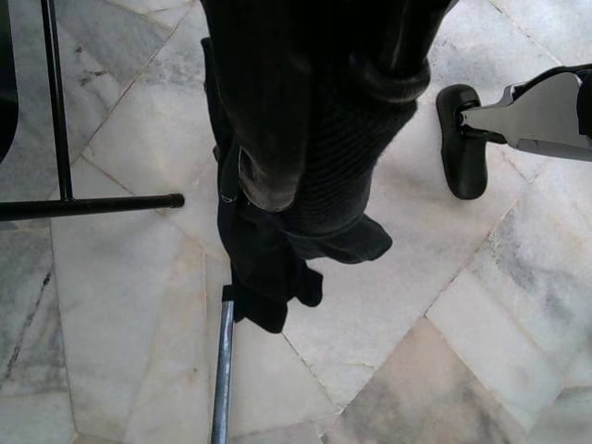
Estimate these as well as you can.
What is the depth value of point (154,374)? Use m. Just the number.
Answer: 0.616
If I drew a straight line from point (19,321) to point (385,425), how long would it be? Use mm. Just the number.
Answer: 644
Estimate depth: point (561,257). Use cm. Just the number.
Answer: 63.5
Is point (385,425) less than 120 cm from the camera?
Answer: Yes
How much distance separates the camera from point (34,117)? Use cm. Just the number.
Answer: 58.7
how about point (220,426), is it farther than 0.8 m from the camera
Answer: No
